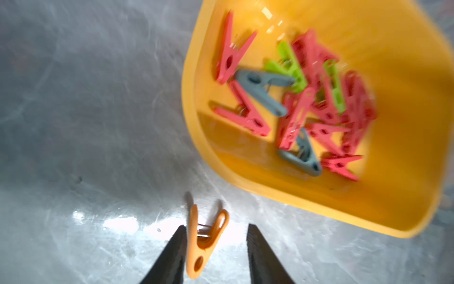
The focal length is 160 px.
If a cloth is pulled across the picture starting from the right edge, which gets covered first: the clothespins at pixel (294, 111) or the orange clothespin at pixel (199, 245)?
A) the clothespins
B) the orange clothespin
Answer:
A) the clothespins
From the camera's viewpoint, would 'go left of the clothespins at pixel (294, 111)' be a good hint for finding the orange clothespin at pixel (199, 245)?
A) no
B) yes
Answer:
B) yes
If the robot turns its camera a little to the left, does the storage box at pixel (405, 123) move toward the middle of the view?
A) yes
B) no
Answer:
B) no
